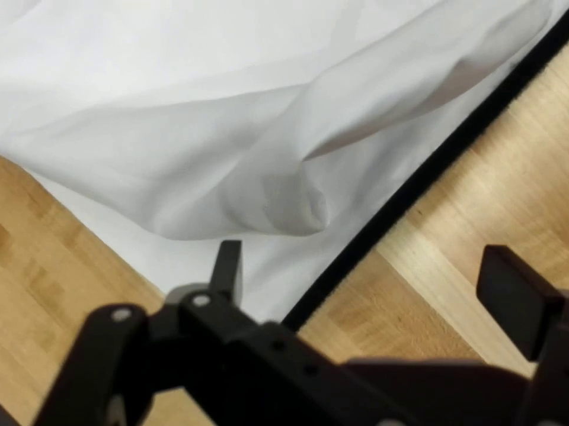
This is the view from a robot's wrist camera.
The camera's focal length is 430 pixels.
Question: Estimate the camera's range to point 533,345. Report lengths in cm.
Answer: Maybe 13 cm.

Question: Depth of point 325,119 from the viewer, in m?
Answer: Its depth is about 0.14 m.

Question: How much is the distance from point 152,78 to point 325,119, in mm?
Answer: My estimate is 164 mm.

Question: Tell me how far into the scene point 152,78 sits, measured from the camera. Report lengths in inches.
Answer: Somewhere near 11 in.

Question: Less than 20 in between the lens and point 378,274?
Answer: Yes

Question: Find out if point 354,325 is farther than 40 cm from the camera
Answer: No

